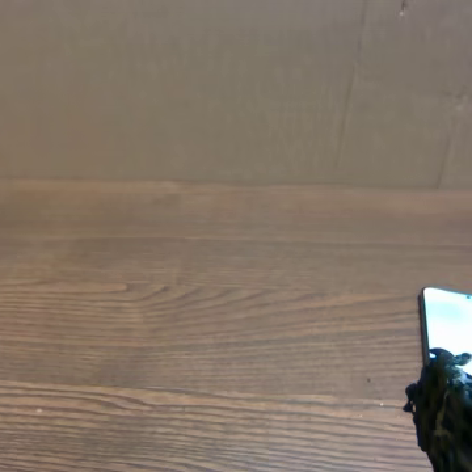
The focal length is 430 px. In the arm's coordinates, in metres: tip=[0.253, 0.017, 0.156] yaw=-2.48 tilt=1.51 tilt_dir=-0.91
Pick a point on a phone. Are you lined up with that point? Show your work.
Phone: at (471, 323)
Spot straight below the gripper: below the image
Error right in the image ≈ 0.236 m
Error up in the image ≈ 0.199 m
Image right, in the arm's axes = (cos(yaw), sin(yaw)) = (cos(-2.48), sin(-2.48)) = (-0.789, -0.614)
Image up, in the arm's axes = (-sin(yaw), cos(yaw)) = (0.614, -0.789)
Move = error right * image right + error up * image up = 0.236 * (-0.789, -0.614) + 0.199 * (0.614, -0.789) = (-0.064, -0.302) m
Target = tip + move = (0.253, 0.017) + (-0.064, -0.302) = (0.189, -0.285) m
Distance to move = sqrt((-0.064)^2 + (-0.302)^2) = 0.309 m
Lined up (within 0.02 m)? 0.309 >= 0.02, so no
